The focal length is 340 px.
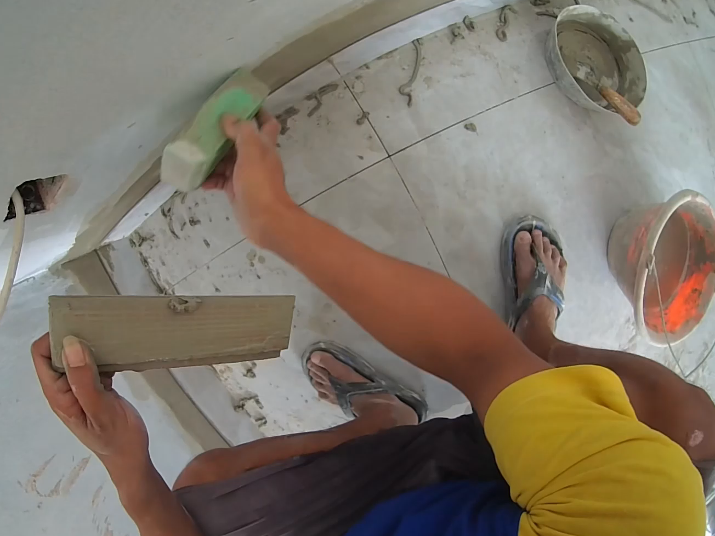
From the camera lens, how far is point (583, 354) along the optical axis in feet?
1.069

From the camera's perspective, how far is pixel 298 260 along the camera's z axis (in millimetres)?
291

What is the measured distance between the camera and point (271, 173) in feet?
0.872

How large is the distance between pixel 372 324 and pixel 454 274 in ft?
0.940

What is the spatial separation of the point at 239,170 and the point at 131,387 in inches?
18.31

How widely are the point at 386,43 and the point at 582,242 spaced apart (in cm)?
46.0

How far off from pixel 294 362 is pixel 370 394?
17.2 centimetres

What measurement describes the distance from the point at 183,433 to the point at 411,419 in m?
0.433

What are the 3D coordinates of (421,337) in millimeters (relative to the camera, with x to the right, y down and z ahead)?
(58, 61, 292)

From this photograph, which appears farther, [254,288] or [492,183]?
[254,288]

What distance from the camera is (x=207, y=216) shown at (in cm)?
57.0

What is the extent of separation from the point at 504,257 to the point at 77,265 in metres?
0.745

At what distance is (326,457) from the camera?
0.357 metres

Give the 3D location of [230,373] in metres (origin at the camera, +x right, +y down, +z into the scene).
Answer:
(-0.277, 0.231, 0.676)

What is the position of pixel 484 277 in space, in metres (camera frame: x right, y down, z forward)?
(0.216, 0.014, 0.544)

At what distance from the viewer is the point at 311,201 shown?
0.539 meters

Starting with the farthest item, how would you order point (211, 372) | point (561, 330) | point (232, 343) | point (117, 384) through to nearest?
point (211, 372)
point (561, 330)
point (117, 384)
point (232, 343)

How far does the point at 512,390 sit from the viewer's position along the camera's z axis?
219mm

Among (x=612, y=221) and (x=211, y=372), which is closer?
(x=612, y=221)

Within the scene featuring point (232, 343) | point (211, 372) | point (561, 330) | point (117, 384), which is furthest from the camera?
point (211, 372)

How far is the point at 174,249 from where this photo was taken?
1.970ft

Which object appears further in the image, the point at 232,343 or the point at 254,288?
the point at 254,288

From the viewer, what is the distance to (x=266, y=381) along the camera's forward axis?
2.181 feet
